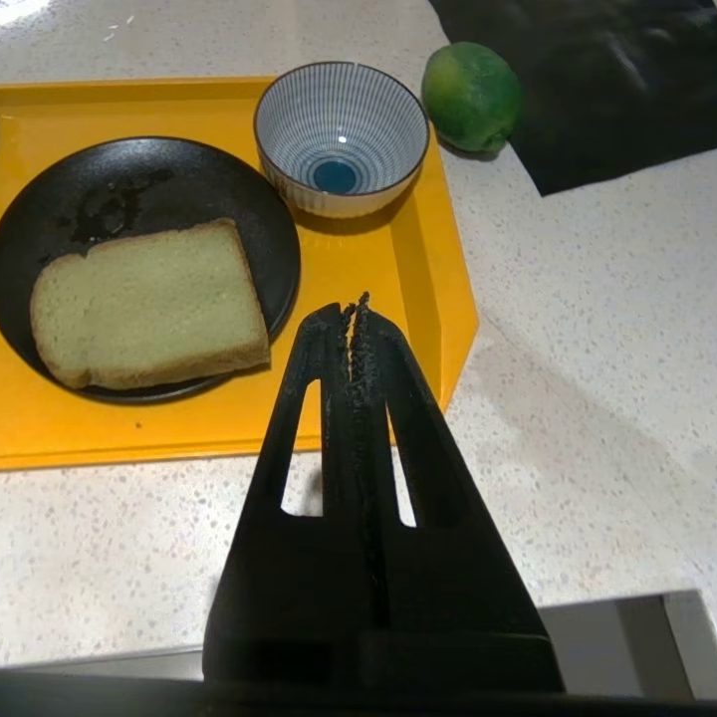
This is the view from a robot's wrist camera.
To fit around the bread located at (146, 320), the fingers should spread 132 millimeters.
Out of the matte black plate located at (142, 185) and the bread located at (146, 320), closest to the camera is the bread.
